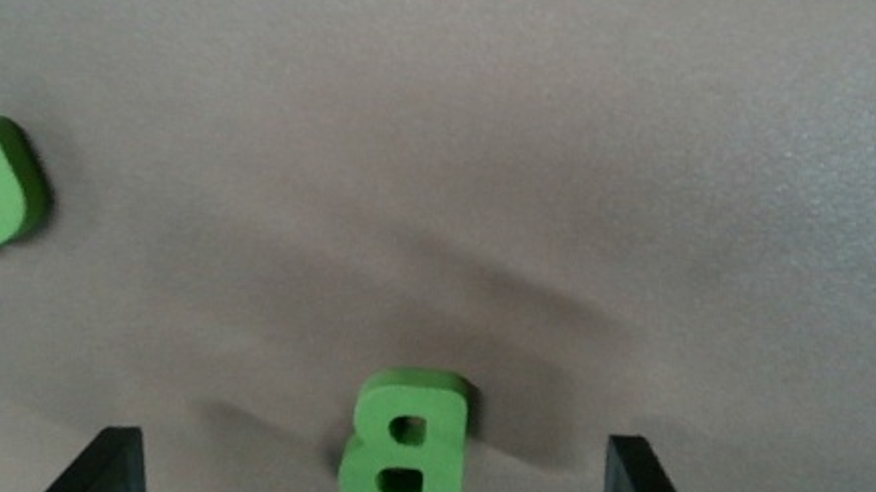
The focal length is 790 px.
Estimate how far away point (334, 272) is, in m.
0.159
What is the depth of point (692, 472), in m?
0.162
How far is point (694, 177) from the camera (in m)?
0.150
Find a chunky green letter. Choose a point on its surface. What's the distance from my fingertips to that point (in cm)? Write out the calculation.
Where the fingertips would meet: pixel (376, 471), depth ~ 16.4 cm
Chunky green letter: pixel (403, 460), depth ~ 15.8 cm
Ahead = object depth - fingertip depth = 15.8 - 16.4 = -0.6 cm
Right of the fingertips ~ 0.6 cm
Down from the fingertips ~ -0.5 cm
Distance = sqrt(ahead**2 + right**2 + down**2) = sqrt((-0.6)**2 + 0.6**2 + (-0.5)**2) = 1.0 cm
